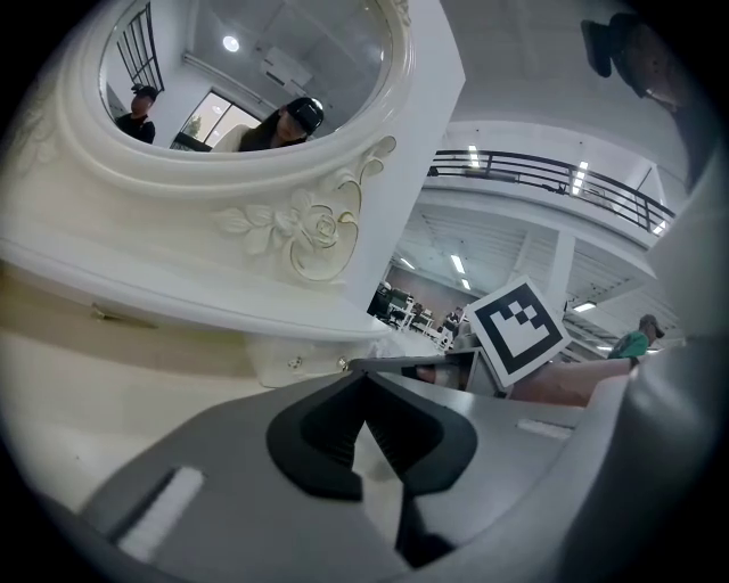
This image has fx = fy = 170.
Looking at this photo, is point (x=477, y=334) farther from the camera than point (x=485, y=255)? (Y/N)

N

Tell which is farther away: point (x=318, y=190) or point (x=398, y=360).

point (x=318, y=190)

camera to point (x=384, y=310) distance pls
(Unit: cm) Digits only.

519.0

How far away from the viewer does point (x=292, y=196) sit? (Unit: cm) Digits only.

20.7

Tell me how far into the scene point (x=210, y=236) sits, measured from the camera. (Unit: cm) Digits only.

15.6

